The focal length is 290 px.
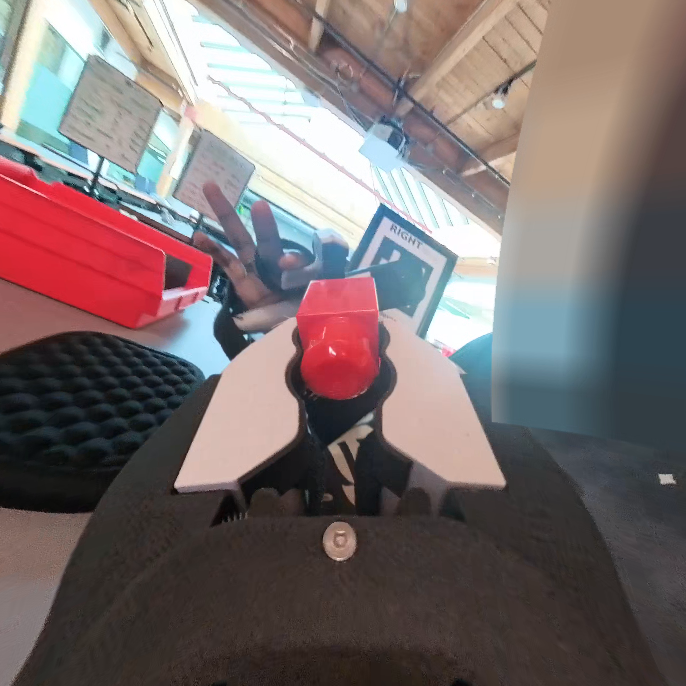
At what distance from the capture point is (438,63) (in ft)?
9.084

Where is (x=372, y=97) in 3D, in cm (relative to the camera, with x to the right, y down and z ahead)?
(37.4, -314.8, 369.4)

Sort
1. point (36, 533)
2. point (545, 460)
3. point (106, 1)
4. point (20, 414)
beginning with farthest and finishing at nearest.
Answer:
point (106, 1) → point (20, 414) → point (36, 533) → point (545, 460)

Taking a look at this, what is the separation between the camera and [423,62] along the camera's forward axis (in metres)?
3.092

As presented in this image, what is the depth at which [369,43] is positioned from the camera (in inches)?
125.31

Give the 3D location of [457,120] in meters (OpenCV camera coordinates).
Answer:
(1.445, -2.807, 3.633)

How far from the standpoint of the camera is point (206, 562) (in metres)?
0.047

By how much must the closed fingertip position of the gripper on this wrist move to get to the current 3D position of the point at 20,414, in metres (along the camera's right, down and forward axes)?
(-0.169, 0.047, 0.008)

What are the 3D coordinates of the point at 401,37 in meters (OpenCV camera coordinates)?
(0.594, -3.128, 2.945)

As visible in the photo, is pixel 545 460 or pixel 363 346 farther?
pixel 363 346

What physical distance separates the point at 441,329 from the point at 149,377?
503.4cm

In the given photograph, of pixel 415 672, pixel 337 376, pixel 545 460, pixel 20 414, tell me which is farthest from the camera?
pixel 20 414

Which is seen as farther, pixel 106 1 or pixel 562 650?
pixel 106 1

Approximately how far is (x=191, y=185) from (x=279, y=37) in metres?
3.431

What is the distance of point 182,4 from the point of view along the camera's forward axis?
3.907 m

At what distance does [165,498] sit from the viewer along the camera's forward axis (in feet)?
0.196

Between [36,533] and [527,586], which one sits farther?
[36,533]

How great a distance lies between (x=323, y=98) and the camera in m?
3.582

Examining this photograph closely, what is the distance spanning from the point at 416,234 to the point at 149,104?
1.286 meters

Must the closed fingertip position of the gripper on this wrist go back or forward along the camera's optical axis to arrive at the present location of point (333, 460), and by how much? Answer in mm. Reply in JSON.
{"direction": "forward", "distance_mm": 107}

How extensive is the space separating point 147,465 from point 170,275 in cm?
52.6

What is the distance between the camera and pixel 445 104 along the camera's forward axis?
3.485 meters

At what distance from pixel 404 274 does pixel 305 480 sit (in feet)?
0.657

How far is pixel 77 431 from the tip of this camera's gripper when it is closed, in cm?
15.7

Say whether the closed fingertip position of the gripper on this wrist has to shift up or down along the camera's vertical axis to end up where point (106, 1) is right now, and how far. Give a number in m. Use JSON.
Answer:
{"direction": "up", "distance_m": 5.063}

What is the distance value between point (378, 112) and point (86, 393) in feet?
15.449

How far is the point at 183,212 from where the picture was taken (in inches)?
143.17
